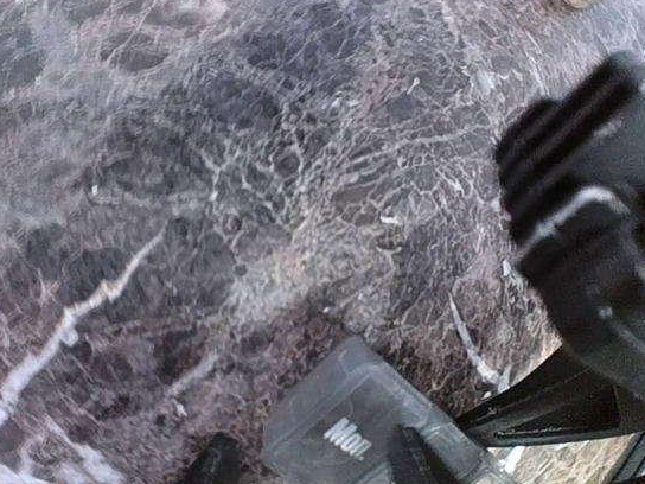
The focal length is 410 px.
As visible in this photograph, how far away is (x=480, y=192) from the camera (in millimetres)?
144

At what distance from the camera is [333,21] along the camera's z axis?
124 millimetres

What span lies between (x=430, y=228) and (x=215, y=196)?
71mm

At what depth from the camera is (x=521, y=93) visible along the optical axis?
158mm

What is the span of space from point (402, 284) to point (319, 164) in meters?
0.046

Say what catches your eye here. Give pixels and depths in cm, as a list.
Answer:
- containers [336, 415]: 9.3 cm

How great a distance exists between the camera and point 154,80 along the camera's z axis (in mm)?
102

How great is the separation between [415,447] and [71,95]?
0.125m

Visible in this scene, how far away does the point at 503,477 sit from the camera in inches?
4.34

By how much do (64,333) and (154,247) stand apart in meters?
0.034

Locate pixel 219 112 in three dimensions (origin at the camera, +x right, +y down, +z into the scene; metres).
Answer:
(-0.029, -0.037, 0.109)

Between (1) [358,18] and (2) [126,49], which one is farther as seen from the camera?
(1) [358,18]

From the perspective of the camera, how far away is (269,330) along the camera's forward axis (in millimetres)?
112

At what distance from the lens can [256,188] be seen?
4.42 inches

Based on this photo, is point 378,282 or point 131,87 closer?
point 131,87

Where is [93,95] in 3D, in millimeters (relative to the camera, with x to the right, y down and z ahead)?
(-63, -40, 95)

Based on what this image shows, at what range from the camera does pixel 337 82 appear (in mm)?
123

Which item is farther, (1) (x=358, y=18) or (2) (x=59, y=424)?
(1) (x=358, y=18)
